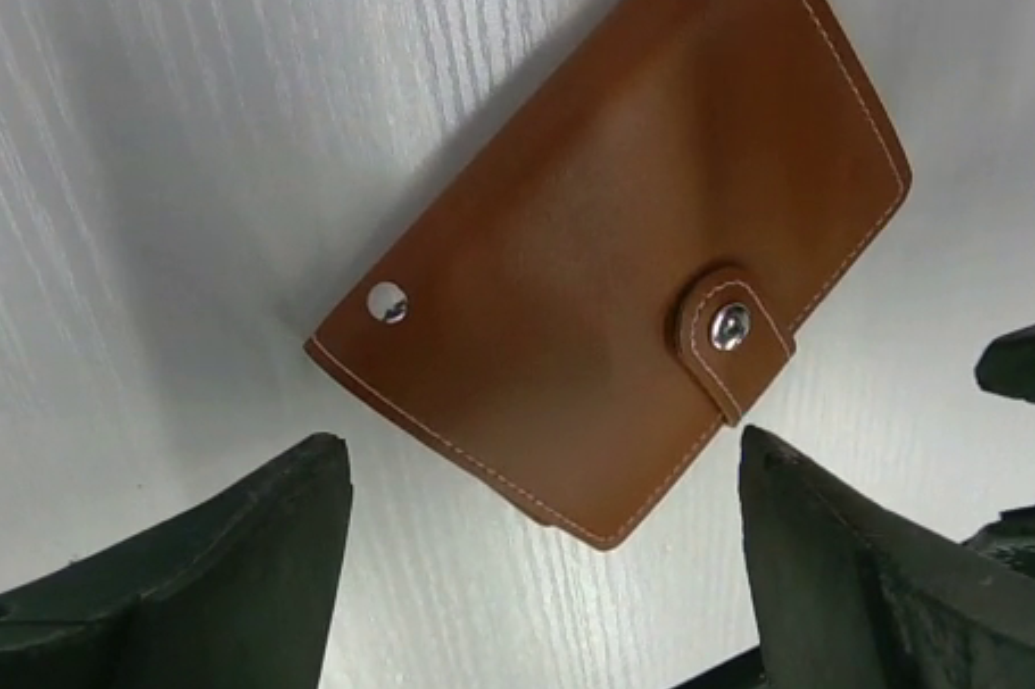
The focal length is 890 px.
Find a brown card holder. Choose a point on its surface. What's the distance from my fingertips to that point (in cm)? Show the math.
Where the fingertips would meet: pixel (540, 454), depth ≈ 14.9 cm
Brown card holder: pixel (606, 287), depth ≈ 15.9 cm
Ahead = object depth − fingertip depth = 15.9 − 14.9 = 1.0 cm
Right of the fingertips ≈ 1.2 cm
Down from the fingertips ≈ -2.9 cm
Distance = √(ahead² + right² + down²) = √(1.0² + 1.2² + (-2.9)²) = 3.3 cm
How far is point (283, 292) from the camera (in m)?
0.146
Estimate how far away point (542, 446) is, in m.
0.168
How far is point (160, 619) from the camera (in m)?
0.078
